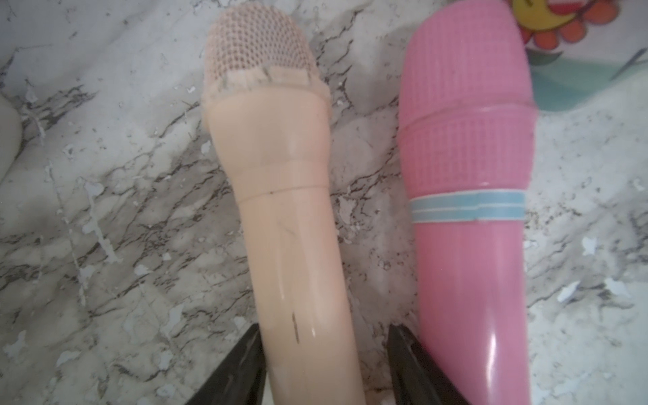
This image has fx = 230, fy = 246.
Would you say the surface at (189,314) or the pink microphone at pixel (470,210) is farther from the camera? the surface at (189,314)
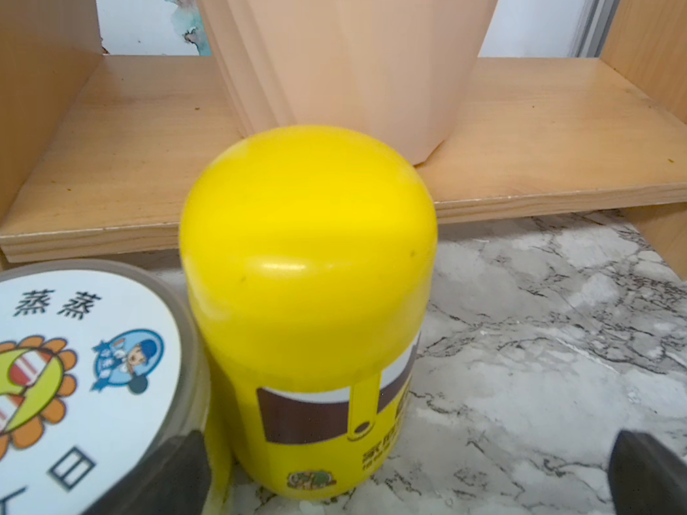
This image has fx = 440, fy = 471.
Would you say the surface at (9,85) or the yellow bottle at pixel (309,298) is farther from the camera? the surface at (9,85)
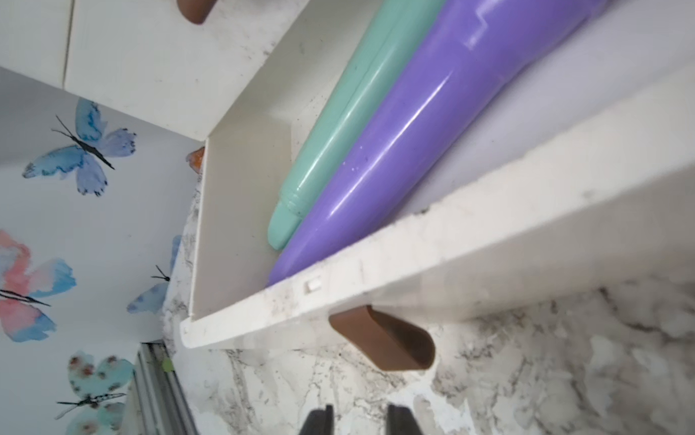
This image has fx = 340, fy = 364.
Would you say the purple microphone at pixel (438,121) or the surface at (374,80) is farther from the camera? the surface at (374,80)
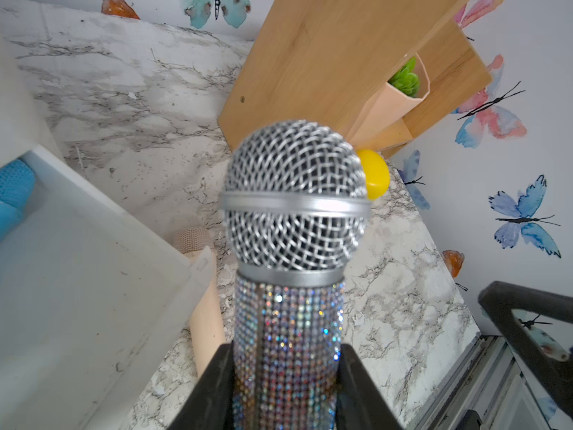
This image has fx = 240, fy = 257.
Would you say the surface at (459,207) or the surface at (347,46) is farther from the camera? the surface at (459,207)
